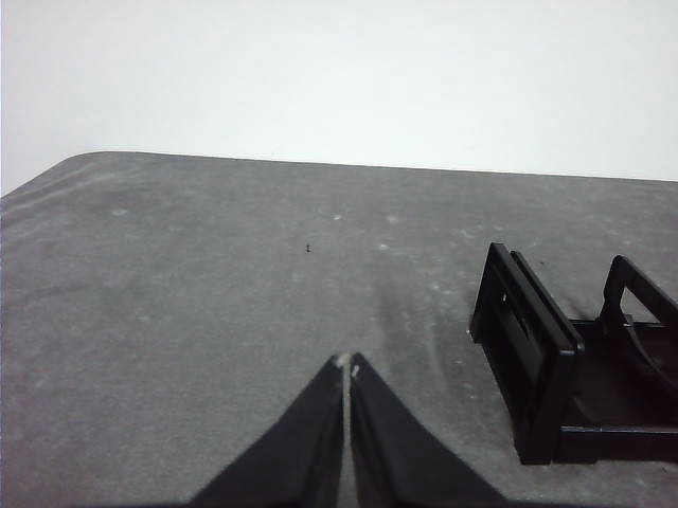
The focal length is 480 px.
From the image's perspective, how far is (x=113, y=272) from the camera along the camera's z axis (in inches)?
16.53

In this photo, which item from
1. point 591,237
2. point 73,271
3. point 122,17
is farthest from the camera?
point 122,17

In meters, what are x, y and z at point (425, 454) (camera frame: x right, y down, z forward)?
(0.013, 0.032, 0.078)

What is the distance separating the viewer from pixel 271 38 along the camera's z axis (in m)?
0.647

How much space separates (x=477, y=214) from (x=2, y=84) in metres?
0.669

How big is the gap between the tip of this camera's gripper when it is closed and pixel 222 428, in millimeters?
184

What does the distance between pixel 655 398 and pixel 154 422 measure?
30.8cm

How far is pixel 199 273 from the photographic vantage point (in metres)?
0.426

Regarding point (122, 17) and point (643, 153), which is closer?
point (122, 17)

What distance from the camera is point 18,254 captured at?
17.28 inches

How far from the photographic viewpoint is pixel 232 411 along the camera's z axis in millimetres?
289

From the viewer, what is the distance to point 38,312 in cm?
36.4

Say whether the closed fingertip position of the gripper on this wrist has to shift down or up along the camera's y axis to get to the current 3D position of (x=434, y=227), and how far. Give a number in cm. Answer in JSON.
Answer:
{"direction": "up", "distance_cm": 6.1}

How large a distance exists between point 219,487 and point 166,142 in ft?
2.347

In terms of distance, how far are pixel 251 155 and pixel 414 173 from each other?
0.806ft

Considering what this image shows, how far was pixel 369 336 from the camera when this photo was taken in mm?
360

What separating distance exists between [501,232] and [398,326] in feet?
0.764

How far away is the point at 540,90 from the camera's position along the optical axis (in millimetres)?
685

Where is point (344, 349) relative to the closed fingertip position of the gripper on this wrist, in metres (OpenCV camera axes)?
(-0.003, 0.039, 0.222)

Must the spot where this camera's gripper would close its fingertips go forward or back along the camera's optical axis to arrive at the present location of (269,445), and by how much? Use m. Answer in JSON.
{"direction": "back", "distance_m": 0.042}

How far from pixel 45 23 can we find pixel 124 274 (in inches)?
17.28

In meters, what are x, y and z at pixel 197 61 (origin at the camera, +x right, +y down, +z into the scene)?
(-0.204, -0.264, 0.660)

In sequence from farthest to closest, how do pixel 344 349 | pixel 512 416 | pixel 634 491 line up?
pixel 344 349 → pixel 512 416 → pixel 634 491

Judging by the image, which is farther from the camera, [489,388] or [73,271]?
[73,271]

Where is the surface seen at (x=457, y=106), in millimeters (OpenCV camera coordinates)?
(158, -214, 693)

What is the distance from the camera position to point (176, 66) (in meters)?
0.661

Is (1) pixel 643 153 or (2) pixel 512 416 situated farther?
(1) pixel 643 153
